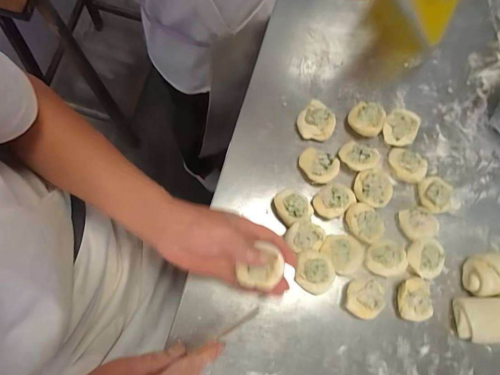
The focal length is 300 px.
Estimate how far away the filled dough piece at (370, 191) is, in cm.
45.5
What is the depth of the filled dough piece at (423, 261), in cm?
43.8
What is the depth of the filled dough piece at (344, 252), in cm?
43.3
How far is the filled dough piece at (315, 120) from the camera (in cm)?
47.1
